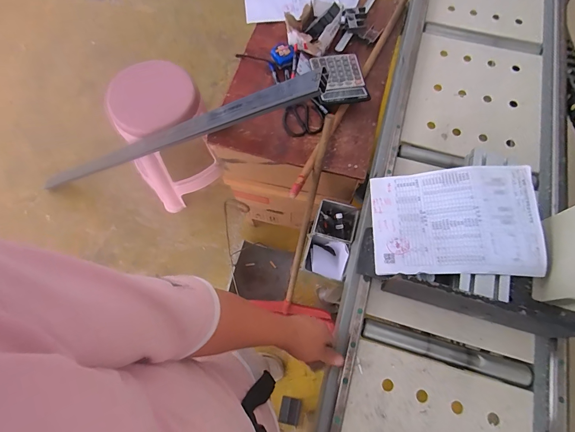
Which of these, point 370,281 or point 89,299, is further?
point 370,281

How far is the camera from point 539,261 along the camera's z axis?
0.568 m

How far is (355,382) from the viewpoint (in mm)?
578

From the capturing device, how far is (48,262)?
25.4cm

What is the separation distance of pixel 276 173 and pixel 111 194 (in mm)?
1002

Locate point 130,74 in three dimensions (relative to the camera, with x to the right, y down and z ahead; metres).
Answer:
(-0.585, -0.528, 1.219)

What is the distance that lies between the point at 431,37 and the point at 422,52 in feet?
0.205

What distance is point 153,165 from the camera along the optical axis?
1355 mm

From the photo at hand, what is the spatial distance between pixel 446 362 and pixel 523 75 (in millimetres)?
709

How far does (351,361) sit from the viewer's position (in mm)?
578

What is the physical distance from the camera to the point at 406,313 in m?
0.643

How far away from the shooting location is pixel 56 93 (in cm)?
176.5

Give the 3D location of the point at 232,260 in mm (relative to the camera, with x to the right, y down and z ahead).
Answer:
(-233, 186, 1377)

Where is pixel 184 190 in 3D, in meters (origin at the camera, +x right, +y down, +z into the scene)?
(-0.457, -0.112, 1.451)

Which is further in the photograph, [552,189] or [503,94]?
[503,94]

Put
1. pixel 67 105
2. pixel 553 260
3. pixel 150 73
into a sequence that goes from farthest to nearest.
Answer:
pixel 67 105, pixel 150 73, pixel 553 260

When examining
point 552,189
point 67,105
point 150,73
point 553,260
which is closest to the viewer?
point 553,260

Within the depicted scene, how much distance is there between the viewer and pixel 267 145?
2.764 ft

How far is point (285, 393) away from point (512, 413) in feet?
2.915

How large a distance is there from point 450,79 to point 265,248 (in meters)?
0.956

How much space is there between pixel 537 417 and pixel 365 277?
0.368 metres

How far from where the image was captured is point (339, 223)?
90.4cm

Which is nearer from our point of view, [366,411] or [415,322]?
[366,411]
